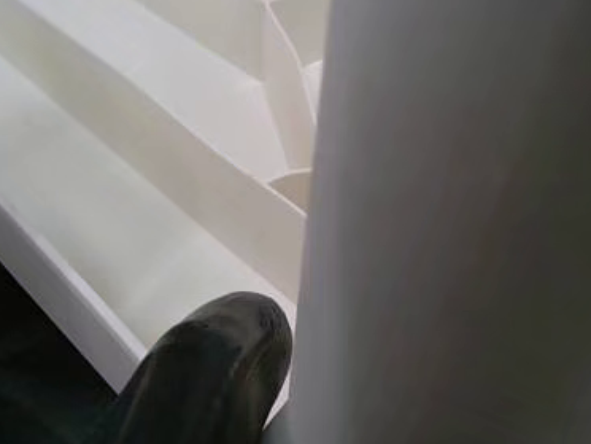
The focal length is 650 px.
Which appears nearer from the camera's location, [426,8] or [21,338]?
[426,8]

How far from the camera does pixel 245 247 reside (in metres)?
0.18

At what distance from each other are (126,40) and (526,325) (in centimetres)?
23.2

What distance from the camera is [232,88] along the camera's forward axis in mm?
240

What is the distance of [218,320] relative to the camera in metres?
0.07

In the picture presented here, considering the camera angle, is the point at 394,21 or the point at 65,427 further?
the point at 65,427

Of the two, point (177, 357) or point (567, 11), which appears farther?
point (177, 357)

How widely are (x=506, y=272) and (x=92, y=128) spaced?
0.19m

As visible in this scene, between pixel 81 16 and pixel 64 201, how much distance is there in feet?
0.34

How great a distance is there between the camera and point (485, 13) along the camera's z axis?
4.6 centimetres

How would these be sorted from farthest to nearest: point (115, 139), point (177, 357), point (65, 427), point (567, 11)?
point (115, 139) > point (65, 427) > point (177, 357) > point (567, 11)

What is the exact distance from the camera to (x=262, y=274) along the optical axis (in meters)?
0.18

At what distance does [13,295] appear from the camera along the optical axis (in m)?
0.17

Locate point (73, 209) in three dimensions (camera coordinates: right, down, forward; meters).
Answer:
(-0.063, -0.003, 0.189)

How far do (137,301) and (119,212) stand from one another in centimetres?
3.5

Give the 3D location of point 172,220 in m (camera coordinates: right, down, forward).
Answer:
(-0.036, 0.000, 0.191)

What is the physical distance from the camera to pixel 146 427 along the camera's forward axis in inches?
2.35

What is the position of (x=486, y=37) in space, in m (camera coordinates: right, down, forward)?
(0.014, -0.014, 0.047)

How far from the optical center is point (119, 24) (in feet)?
0.86

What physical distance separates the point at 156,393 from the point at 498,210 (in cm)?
3.7

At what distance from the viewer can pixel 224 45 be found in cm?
25.3

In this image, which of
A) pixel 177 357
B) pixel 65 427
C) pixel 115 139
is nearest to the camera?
pixel 177 357
